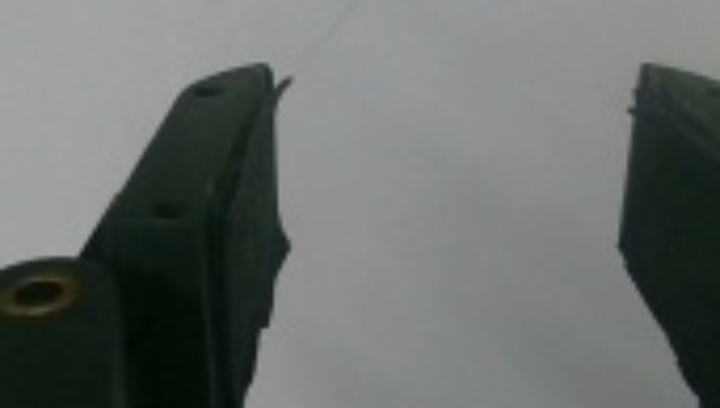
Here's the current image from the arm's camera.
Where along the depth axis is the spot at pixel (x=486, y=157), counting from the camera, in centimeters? 18.9
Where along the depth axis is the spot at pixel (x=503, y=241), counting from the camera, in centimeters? 18.1
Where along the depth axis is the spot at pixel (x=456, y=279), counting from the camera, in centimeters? 17.9
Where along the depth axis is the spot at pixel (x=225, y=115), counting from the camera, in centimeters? 9.4
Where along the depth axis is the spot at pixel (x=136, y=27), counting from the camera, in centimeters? 22.1
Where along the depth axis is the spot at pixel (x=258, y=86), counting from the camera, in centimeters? 10.1
